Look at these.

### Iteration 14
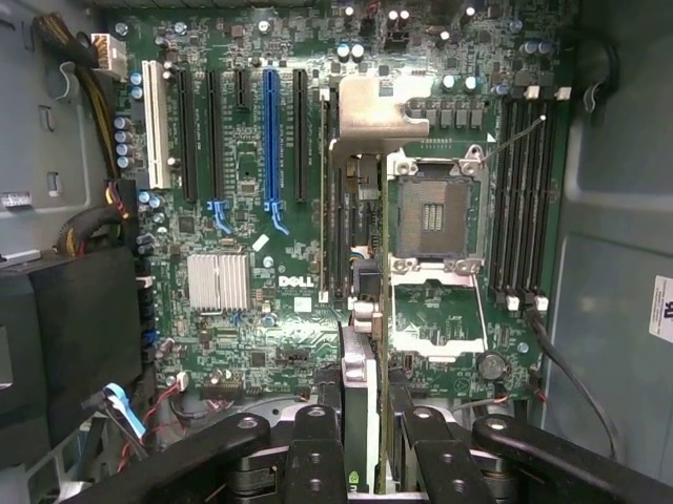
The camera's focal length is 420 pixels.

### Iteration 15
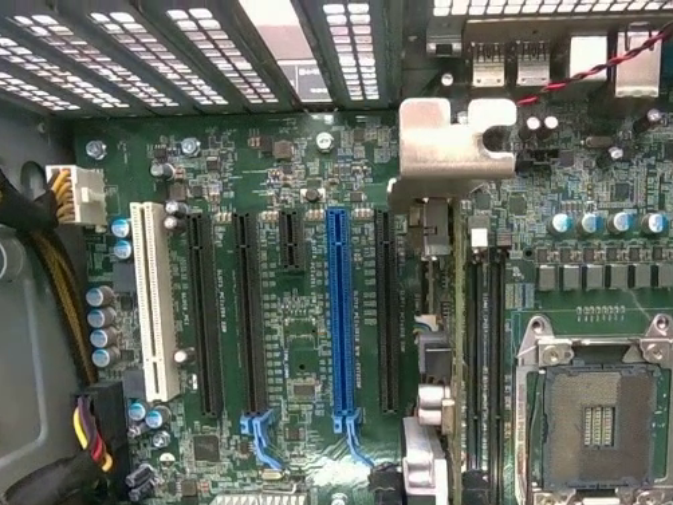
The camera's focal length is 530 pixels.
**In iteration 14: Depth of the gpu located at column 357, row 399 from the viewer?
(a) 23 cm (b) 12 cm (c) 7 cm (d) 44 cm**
b

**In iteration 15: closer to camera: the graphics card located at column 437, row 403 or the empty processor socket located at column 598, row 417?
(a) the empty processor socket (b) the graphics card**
b

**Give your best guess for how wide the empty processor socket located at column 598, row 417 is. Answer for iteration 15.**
5 cm.

